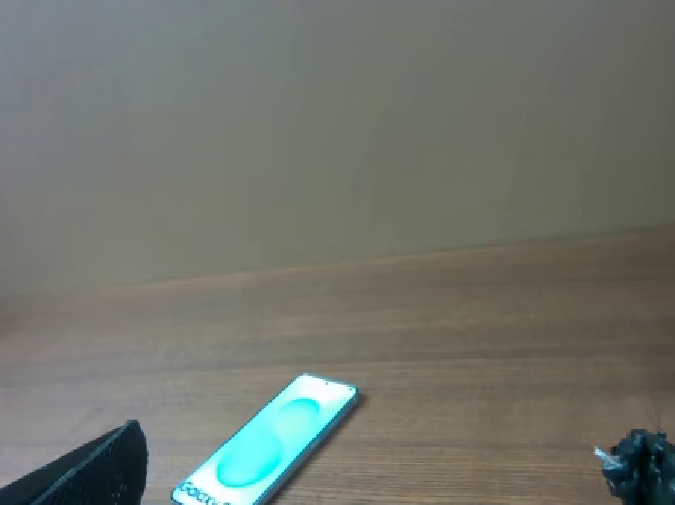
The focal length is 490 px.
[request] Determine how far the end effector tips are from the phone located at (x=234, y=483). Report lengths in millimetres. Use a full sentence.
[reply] Distance from the claw tips to the phone is estimated at 284 millimeters.
